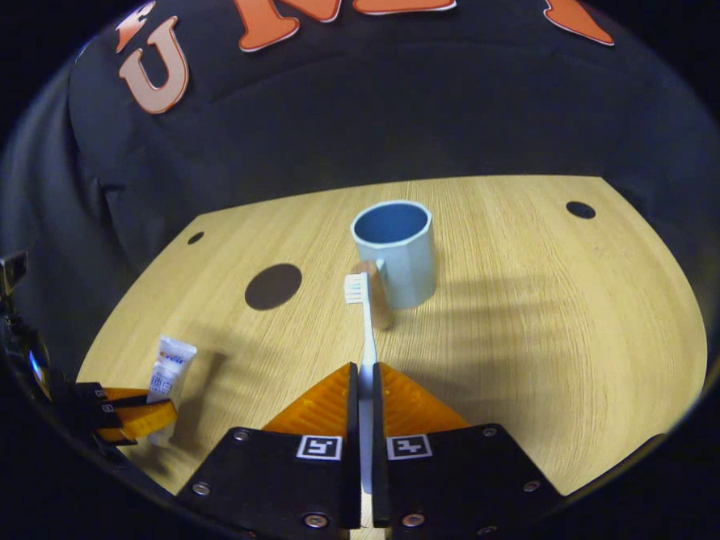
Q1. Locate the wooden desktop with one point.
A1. (528, 346)

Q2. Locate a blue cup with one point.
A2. (398, 257)

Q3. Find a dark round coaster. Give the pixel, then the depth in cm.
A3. (272, 286), 35.9cm

